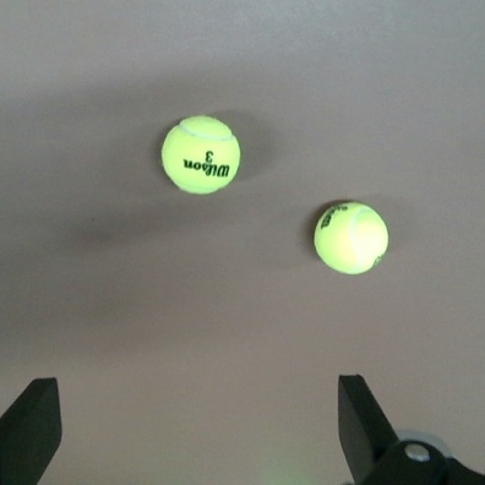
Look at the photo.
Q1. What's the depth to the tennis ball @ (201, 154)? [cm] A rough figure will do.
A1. 40 cm.

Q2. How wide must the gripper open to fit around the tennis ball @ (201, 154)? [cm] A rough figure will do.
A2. 7 cm.

